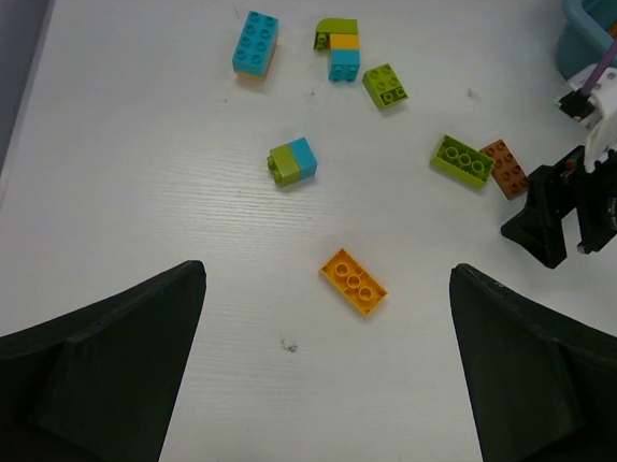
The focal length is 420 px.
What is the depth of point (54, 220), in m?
0.396
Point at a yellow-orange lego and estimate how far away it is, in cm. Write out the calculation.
Pixel: (345, 273)
Edges: (331, 260), (376, 305)
Size in pixels = sqrt((376 - 331)^2 + (305 - 260)^2) = 64 px
Physical size ≈ 6.2 cm
Depth = focal length * physical size / size in pixels = 420 * 6.2 / 64 = 40.7 cm
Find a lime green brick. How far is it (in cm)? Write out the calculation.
Pixel: (455, 158)
Edges: (436, 149), (489, 176)
Size in pixels = sqrt((489 - 436)^2 + (176 - 149)^2) = 59 px
Physical size ≈ 6.4 cm
Depth = focal length * physical size / size in pixels = 420 * 6.4 / 59 = 45.6 cm
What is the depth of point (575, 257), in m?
0.465
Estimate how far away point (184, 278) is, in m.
0.130
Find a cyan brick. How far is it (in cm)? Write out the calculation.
Pixel: (256, 44)
Edges: (247, 73), (266, 15)
Size in pixels = sqrt((266 - 247)^2 + (73 - 15)^2) = 61 px
Physical size ≈ 6.7 cm
Depth = focal length * physical size / size in pixels = 420 * 6.7 / 61 = 46.1 cm
